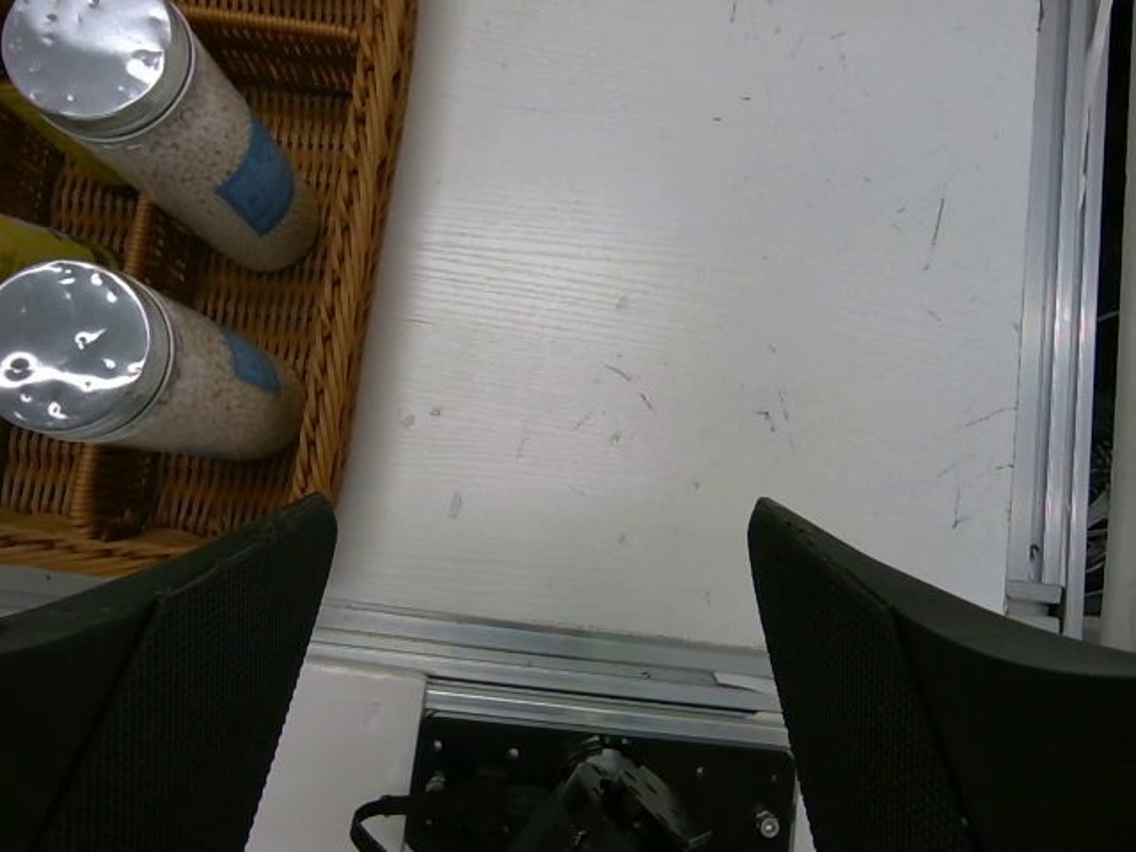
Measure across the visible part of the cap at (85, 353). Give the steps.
Real size ≈ 5.6 cm
Opposite edges: (85, 263), (85, 439)
Size in the image = 439 − 263 = 176 px
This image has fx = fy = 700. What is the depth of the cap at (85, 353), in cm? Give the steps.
Depth = focal length × real size / size in the image = 700 × 5.6 / 176 = 22.3 cm
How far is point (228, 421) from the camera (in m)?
0.284
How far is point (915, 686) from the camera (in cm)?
7.8
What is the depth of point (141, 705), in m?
0.083
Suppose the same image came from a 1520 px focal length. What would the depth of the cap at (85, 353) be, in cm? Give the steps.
Depth = focal length × real size / size in the image = 1520 × 5.6 / 176 = 48.4 cm
